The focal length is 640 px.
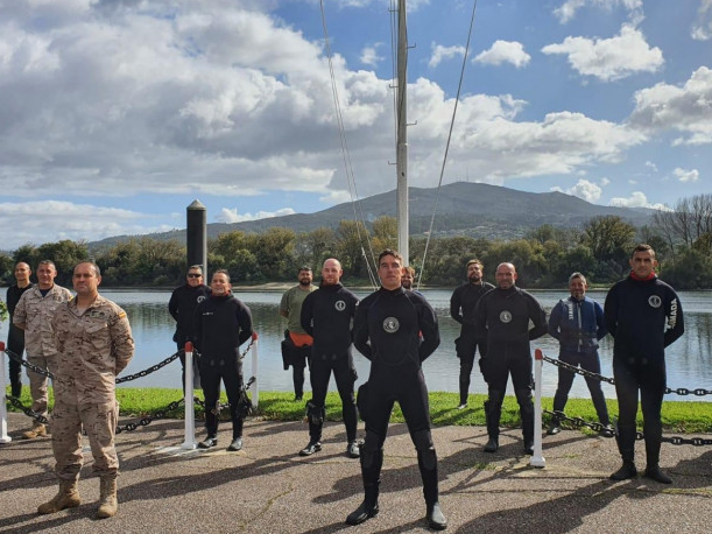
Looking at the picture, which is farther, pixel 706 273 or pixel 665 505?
pixel 706 273

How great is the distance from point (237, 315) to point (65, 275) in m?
73.3

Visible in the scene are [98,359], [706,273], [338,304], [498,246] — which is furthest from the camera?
[498,246]

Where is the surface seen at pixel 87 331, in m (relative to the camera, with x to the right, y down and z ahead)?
(-1.98, 0.48, 4.73)

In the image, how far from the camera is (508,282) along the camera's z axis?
6.78 m

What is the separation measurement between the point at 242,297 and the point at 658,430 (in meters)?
45.7

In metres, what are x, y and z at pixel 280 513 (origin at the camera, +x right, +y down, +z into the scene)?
(-0.56, 1.83, 4.74)

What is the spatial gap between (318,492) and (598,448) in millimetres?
3102

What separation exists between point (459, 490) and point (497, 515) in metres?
0.64

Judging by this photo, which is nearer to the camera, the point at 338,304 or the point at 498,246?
the point at 338,304

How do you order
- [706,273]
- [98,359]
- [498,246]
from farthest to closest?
[498,246] → [706,273] → [98,359]

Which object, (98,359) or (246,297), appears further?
(246,297)

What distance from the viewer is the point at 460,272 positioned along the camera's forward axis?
5267 cm

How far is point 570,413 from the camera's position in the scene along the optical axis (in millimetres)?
7878

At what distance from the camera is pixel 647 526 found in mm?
4444

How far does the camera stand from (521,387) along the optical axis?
658 centimetres

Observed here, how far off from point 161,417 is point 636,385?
567cm

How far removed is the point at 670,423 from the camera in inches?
289

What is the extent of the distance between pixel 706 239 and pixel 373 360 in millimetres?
63507

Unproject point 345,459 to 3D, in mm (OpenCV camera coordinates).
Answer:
(-102, 1869, 6194)

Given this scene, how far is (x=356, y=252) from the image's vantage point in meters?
59.0

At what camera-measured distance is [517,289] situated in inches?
264

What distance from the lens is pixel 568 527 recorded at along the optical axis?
444 cm
